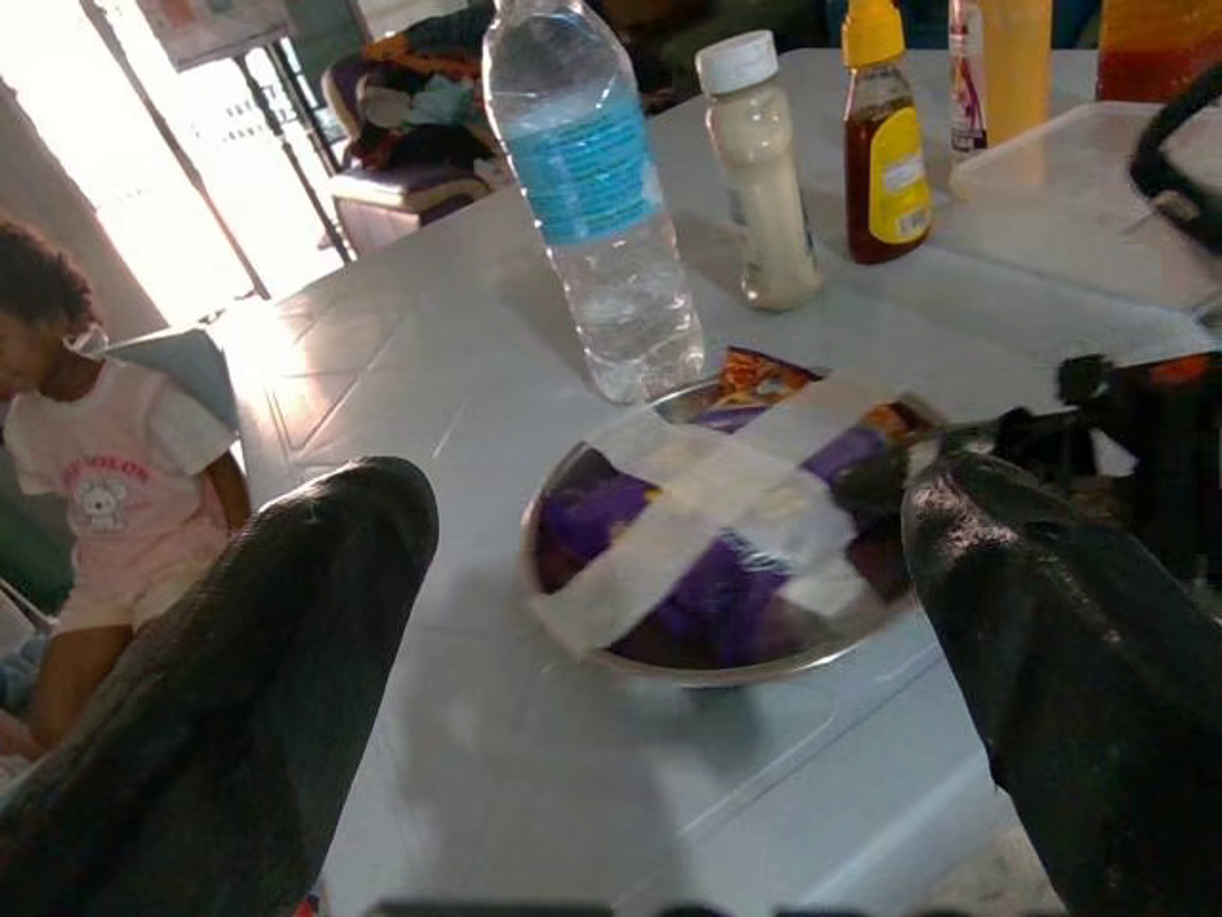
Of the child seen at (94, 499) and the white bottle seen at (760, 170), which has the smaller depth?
the white bottle

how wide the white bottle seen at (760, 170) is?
3.6 centimeters

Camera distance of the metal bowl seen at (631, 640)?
24.0 centimeters

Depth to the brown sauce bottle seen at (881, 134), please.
42.1 centimeters

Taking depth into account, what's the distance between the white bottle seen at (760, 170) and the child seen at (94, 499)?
102.2 centimeters

